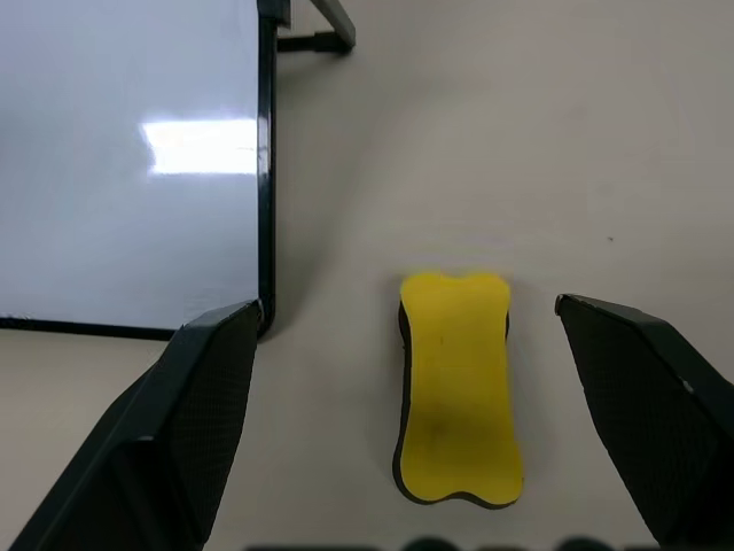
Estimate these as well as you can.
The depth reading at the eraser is one hundred thirty-four millimetres.
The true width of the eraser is thirty-two millimetres.
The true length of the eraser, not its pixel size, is sixty-five millimetres.
